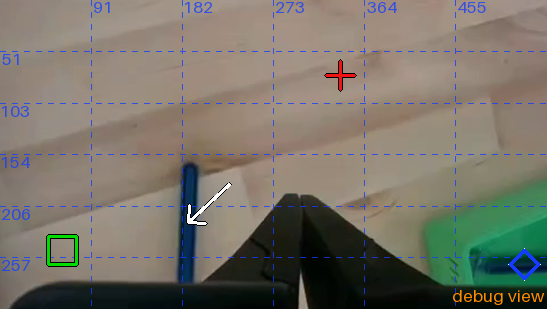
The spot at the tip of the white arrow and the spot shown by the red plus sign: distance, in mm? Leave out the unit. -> 130
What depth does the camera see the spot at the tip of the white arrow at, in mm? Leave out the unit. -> 212
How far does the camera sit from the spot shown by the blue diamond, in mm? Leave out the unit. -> 279
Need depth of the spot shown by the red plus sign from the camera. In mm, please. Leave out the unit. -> 235
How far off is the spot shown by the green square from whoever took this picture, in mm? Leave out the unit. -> 207
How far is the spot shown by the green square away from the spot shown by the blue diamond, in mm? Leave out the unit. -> 318
